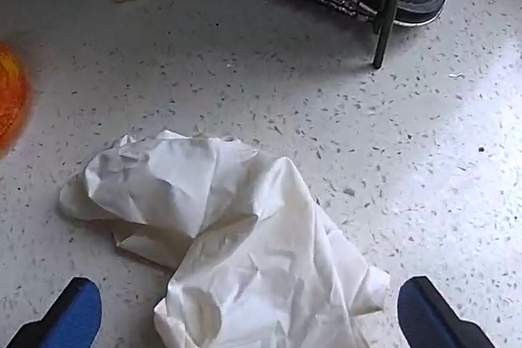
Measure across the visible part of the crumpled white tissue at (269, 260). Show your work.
Physical size ≈ 6.3 cm
Endpoints: (155, 325), (335, 224)
Apparent size = sqrt((335 - 155)^2 + (325 - 224)^2) = 206 px
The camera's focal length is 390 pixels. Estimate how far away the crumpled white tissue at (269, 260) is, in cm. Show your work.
Distance from the camera = focal length * physical size / apparent size = 390 * 6.3 / 206 = 11.9 cm
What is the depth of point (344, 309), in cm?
11.3
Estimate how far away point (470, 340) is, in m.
0.075
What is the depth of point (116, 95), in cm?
17.6
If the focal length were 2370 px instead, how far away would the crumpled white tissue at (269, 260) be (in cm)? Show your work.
Distance from the camera = focal length * physical size / apparent size = 2370 * 6.3 / 206 = 72.5 cm
